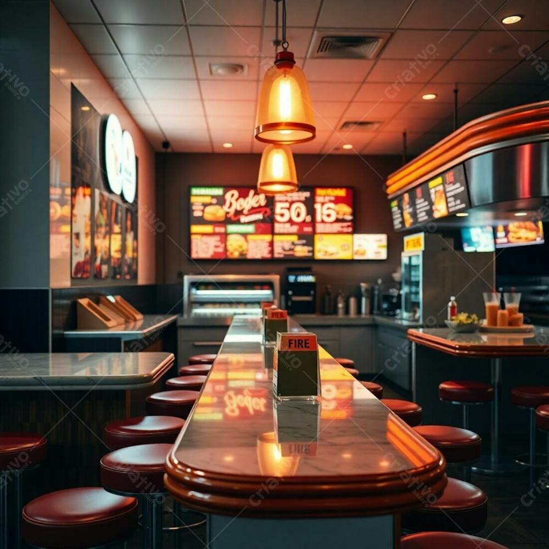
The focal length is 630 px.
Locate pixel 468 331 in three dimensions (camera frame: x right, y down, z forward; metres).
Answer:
(1.54, 0.45, 5.00)

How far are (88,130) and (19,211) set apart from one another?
1229 mm

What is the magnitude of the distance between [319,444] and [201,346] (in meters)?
6.18

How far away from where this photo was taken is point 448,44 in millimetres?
4750

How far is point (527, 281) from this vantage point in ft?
26.1

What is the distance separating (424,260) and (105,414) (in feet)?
14.5

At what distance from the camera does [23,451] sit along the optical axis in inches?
94.3

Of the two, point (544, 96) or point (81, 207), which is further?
point (544, 96)

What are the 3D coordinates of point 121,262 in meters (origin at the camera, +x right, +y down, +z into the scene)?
(-1.55, -0.12, 6.36)

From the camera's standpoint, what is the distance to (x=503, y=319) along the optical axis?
5.07m

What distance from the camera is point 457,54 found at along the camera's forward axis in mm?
4941

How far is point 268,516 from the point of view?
1.14 m

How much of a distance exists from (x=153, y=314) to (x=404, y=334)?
3.04 metres

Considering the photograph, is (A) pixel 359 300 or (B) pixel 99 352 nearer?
(B) pixel 99 352

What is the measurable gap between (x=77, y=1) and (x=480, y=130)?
3.04 meters

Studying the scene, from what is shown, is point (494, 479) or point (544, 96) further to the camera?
point (544, 96)

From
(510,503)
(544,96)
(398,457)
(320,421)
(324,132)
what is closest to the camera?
(398,457)

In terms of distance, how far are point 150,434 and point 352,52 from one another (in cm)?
361

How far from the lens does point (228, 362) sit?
9.26ft

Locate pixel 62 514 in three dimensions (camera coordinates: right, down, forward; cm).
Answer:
(-60, 68, 180)

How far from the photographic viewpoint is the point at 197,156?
8703 mm

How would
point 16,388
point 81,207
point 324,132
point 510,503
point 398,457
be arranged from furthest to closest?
point 324,132
point 81,207
point 510,503
point 16,388
point 398,457

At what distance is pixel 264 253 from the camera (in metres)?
8.63
